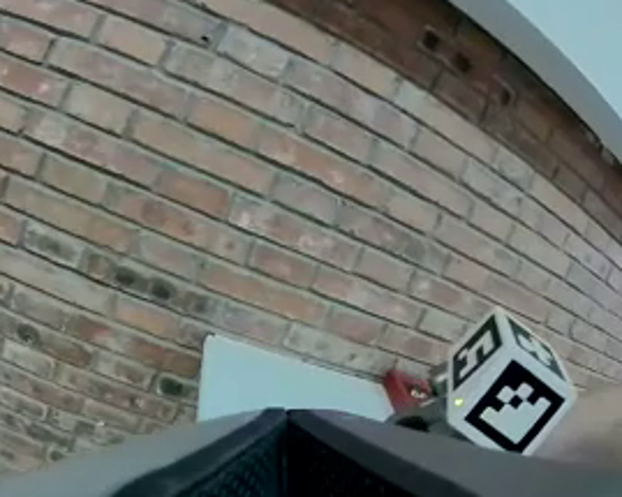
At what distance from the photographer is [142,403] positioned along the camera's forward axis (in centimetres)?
58.9

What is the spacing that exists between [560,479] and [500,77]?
2.428ft

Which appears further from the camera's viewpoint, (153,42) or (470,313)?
(470,313)

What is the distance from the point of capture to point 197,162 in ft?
1.69

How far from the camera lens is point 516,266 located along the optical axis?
0.72m

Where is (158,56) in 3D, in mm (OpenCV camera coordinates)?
(-228, -295, 462)

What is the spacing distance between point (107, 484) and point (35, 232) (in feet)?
1.94

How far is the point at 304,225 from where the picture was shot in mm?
579

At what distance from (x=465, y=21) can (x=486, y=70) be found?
9.8 centimetres

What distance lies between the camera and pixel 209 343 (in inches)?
21.73

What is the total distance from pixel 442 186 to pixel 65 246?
0.67m

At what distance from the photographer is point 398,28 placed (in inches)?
21.15

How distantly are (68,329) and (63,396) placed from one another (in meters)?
0.15

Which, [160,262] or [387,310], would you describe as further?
[387,310]

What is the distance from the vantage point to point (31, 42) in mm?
401

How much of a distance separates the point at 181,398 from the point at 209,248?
0.30 meters

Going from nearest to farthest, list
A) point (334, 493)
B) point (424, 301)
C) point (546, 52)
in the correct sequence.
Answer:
point (334, 493) < point (546, 52) < point (424, 301)

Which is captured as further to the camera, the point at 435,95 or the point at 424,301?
the point at 424,301

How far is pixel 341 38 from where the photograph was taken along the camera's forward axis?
520 mm

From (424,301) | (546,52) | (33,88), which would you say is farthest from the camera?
(424,301)

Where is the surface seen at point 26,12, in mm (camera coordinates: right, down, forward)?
(-444, -381, 386)

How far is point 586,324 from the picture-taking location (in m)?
0.84

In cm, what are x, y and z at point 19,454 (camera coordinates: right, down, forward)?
(-63.4, 46.6, 55.7)
